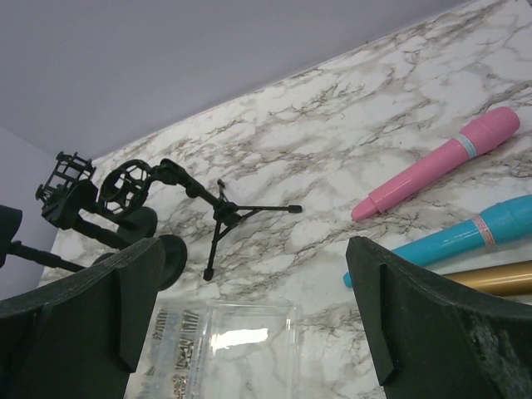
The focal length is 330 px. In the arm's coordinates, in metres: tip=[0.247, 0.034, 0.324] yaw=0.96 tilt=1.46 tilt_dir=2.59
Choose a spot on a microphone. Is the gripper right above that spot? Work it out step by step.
Microphone: pixel (494, 128)
Where the gripper would land: (388, 343)
Gap right in the picture ≈ 0.182 m
Gap up in the picture ≈ 0.226 m
Picture right, in the arm's axes = (cos(yaw), sin(yaw)) = (cos(0.96), sin(0.96)) = (0.574, 0.819)
Picture up, in the arm's axes = (-sin(yaw), cos(yaw)) = (-0.819, 0.574)
Move = gap right × picture right + gap up × picture up = 0.182 × (0.574, 0.819) + 0.226 × (-0.819, 0.574) = (-0.081, 0.279) m
New position = tip + move = (0.247, 0.034) + (-0.081, 0.279) = (0.166, 0.313) m
Length of the move = √((-0.081)² + 0.279²) = 0.291 m
Lined up (within 0.02 m)? 0.291 ≥ 0.02, so no
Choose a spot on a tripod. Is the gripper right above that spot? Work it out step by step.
Tripod: pixel (125, 189)
Where the gripper would land: (388, 343)
Gap right in the picture ≈ -0.272 m
Gap up in the picture ≈ 0.189 m
Picture right, in the arm's axes = (cos(yaw), sin(yaw)) = (cos(0.96), sin(0.96)) = (0.574, 0.819)
Picture up, in the arm's axes = (-sin(yaw), cos(yaw)) = (-0.819, 0.574)
Move = gap right × picture right + gap up × picture up = -0.272 × (0.574, 0.819) + 0.189 × (-0.819, 0.574) = (-0.311, -0.114) m
New position = tip + move = (0.247, 0.034) + (-0.311, -0.114) = (-0.064, -0.080) m
Length of the move = √((-0.311)² + (-0.114)²) = 0.331 m
Lined up (within 0.02 m)? 0.331 ≥ 0.02, so no
